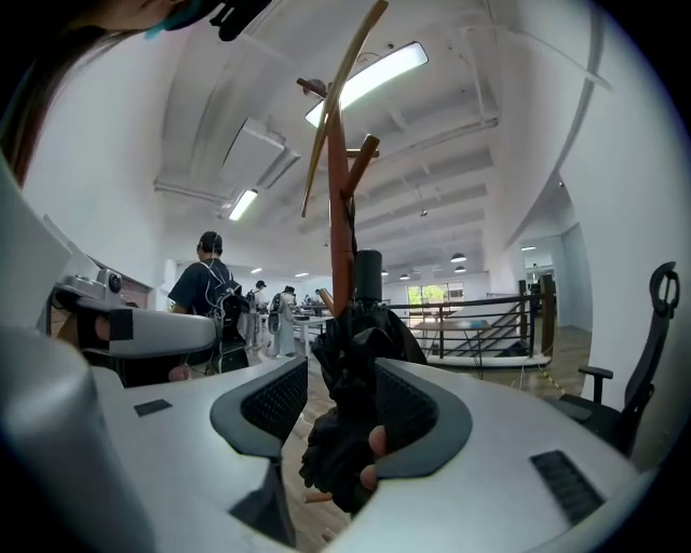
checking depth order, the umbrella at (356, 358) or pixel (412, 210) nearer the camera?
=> the umbrella at (356, 358)
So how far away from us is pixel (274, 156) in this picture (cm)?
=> ~150.8 cm
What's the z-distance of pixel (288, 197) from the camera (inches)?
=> ~122.8 in
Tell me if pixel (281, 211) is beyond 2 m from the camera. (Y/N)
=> Y
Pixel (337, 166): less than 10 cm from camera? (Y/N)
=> N
